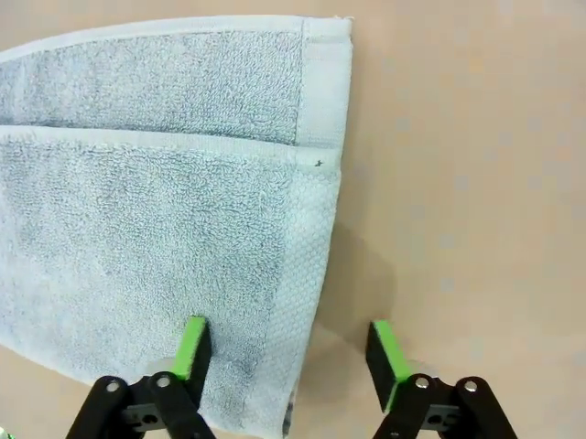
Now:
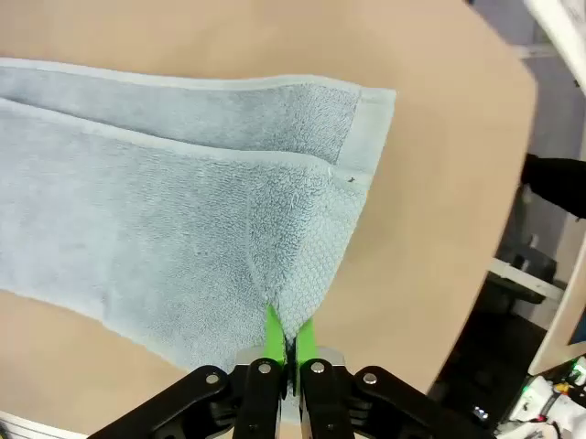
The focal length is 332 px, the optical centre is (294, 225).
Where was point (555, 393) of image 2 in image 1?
out of view
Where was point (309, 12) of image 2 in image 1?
out of view
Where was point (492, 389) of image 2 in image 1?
out of view
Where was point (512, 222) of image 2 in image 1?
out of view
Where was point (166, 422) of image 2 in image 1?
on the gripper
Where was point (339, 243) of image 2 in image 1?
moved
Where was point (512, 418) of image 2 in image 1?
out of view
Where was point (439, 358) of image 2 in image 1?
out of view
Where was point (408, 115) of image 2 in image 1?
out of view
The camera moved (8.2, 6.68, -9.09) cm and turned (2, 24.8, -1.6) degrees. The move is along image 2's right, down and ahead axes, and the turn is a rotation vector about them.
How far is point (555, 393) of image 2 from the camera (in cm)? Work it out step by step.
In image 1: out of view, so can't triangulate
Estimated depth ≈ 83.5 cm
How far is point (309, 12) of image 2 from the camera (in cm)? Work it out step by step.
In image 1: out of view, so can't triangulate
Estimated depth ≈ 23.1 cm
